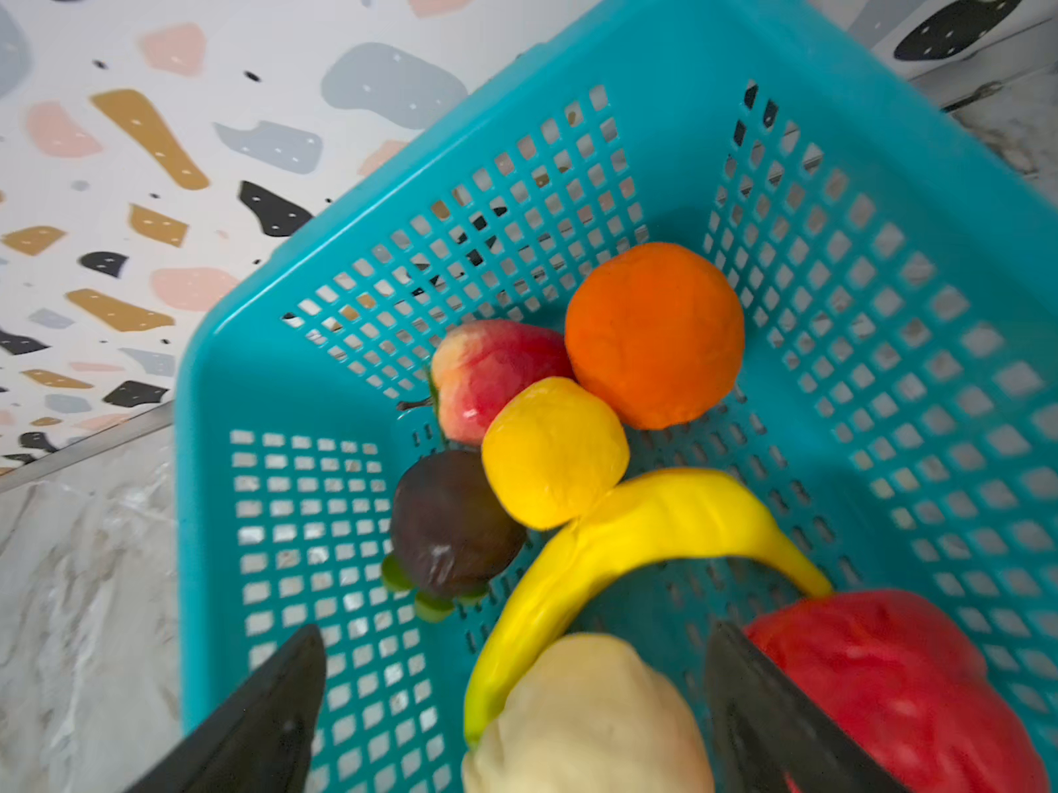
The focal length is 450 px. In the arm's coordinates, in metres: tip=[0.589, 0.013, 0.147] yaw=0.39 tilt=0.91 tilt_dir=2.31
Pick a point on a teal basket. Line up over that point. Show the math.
Teal basket: pixel (921, 205)
Where the gripper would land: (620, 608)
Offset right in the image ≈ 0.098 m
Offset up in the image ≈ 0.089 m
Image right, in the arm's axes = (cos(yaw), sin(yaw)) = (cos(0.39), sin(0.39)) = (0.925, 0.380)
Image up, in the arm's axes = (-sin(yaw), cos(yaw)) = (-0.380, 0.925)
Move = offset right × image right + offset up × image up = 0.098 × (0.925, 0.380) + 0.089 × (-0.380, 0.925) = (0.057, 0.120) m
New position = tip + move = (0.589, 0.013) + (0.057, 0.120) = (0.646, 0.133) m
Length of the move = √(0.057² + 0.120²) = 0.133 m
Lined up to begin with (within 0.02 m)? 0.133 ≥ 0.02, so no
